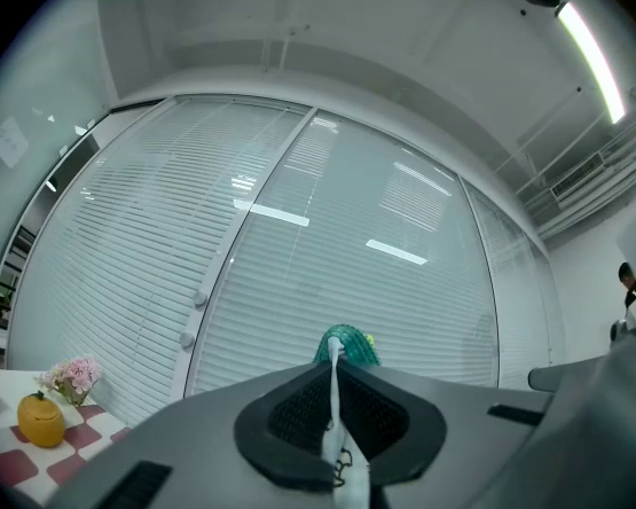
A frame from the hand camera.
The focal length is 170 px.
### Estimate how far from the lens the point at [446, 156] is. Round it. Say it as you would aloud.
one hundred eight centimetres

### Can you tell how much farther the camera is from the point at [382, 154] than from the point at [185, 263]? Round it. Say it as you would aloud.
forty-four centimetres

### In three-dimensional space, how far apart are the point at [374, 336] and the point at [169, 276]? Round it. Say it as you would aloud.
fifty-eight centimetres

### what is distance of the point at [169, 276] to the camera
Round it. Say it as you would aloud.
thirty-nine centimetres

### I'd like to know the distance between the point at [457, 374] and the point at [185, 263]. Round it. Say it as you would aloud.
ninety-two centimetres

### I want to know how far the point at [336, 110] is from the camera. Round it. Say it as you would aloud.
ninety-four centimetres

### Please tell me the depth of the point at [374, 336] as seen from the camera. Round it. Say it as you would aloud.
forty-three centimetres

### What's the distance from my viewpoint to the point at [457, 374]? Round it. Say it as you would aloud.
forty centimetres

